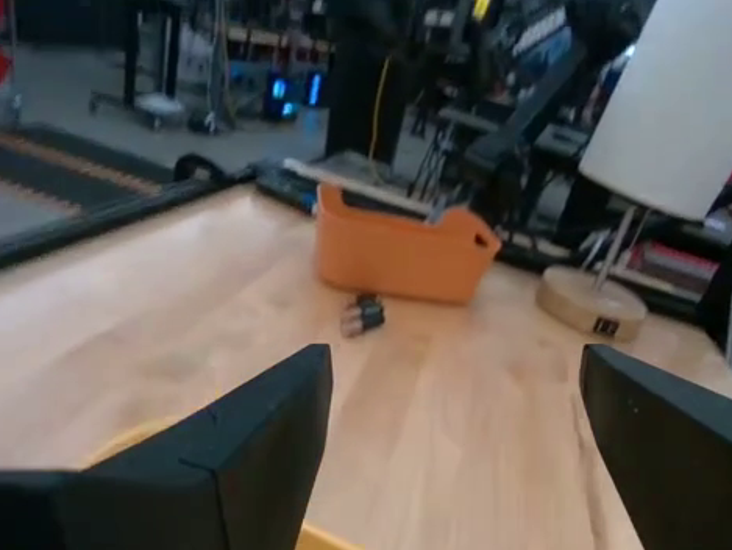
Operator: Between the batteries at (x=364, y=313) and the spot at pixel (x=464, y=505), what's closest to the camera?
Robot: The spot at pixel (x=464, y=505)
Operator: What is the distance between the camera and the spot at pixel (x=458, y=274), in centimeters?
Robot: 54.5 cm
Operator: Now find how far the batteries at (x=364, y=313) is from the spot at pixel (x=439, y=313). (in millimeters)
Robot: 106 mm
